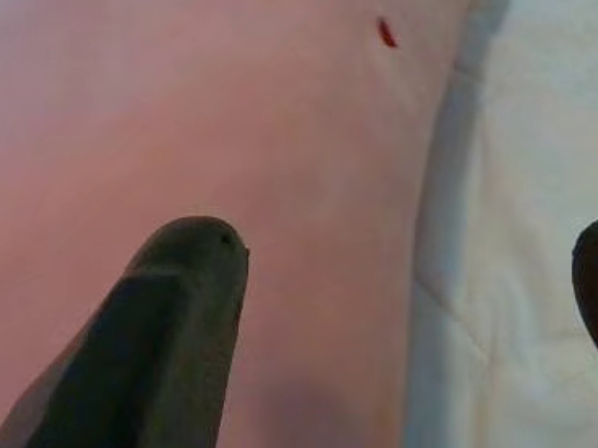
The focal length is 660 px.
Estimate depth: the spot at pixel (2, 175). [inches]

The camera is 6.2in from the spot at pixel (2, 175).

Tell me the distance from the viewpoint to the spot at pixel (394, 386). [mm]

181mm, roughly.

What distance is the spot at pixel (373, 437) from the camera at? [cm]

Roughly 16.8cm.

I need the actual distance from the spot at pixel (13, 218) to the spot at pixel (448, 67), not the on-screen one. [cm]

It's about 18.5cm.

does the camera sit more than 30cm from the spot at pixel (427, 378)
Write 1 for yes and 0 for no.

0

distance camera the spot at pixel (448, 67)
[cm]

Around 27.2cm.

